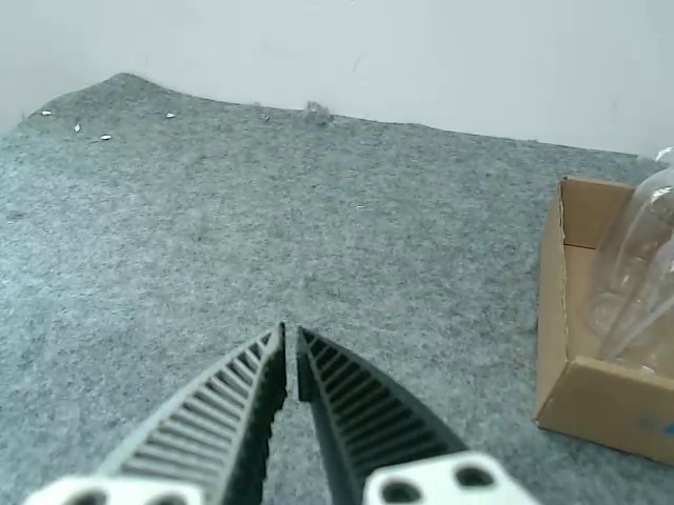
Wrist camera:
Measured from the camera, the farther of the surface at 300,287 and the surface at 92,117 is the surface at 92,117.
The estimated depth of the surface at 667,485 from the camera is 207 millimetres.
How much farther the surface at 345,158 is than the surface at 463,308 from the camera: 119 millimetres.
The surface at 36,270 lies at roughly 311 millimetres from the camera.
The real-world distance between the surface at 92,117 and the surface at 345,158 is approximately 255 millimetres.
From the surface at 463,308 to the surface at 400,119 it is 258 millimetres.
